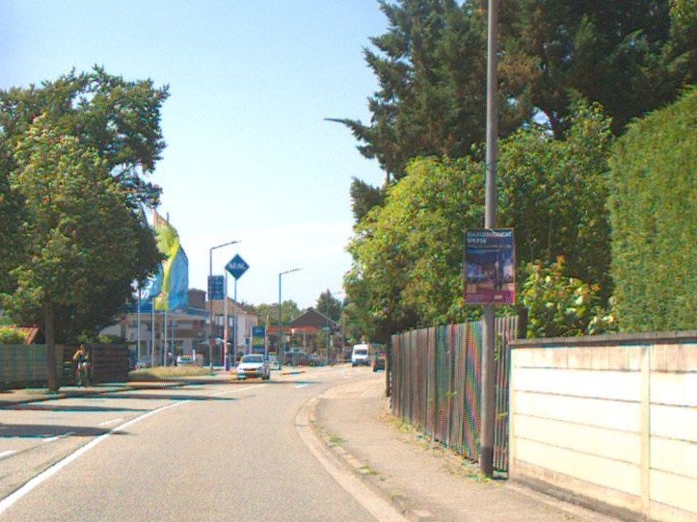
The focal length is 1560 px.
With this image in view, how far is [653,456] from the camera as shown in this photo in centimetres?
1296

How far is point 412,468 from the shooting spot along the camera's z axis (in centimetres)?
2017

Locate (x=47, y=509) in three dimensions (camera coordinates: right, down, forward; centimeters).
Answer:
(-292, 230, 1485)

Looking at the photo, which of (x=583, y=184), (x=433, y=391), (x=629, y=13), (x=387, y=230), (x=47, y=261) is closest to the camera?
(x=583, y=184)

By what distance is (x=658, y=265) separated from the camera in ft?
51.3

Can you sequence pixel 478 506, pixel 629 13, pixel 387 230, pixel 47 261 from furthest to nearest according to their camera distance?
pixel 47 261, pixel 629 13, pixel 387 230, pixel 478 506

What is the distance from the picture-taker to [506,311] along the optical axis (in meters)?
20.4

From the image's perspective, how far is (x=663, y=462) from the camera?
41.7 ft

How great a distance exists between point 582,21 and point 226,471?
17995 mm

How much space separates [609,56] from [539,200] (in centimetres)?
1552

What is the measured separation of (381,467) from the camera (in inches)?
798

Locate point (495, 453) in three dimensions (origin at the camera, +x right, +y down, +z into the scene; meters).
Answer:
(1.87, 2.34, 19.96)

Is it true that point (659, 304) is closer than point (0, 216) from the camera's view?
Yes

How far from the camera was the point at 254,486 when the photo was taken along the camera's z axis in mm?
18202

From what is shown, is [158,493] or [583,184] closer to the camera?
[158,493]

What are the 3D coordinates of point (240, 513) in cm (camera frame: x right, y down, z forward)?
(-104, 233, 1493)

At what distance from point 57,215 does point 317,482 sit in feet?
119

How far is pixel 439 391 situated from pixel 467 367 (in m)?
3.56

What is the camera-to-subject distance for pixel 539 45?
36.8 meters

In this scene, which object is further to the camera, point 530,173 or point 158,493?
point 530,173

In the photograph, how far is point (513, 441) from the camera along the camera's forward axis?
60.0ft

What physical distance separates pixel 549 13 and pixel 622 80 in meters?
2.39

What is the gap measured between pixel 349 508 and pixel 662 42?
985 inches
